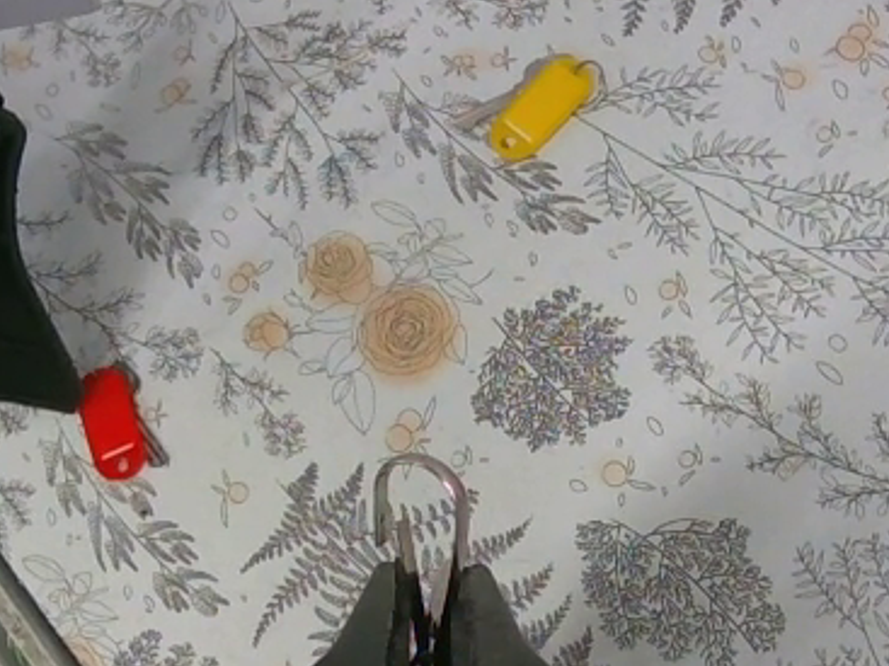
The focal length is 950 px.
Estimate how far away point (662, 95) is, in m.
0.368
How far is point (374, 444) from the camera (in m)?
0.360
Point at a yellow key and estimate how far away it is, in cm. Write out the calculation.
Pixel: (555, 95)
Endpoints: (496, 152), (585, 63)
Apparent size = sqrt((585 - 496)^2 + (152 - 63)^2) = 126 px
Actual size: about 5.0 cm
Distance from the camera = focal length * actual size / apparent size = 950 * 5.0 / 126 = 37.7 cm
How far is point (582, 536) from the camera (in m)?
0.337
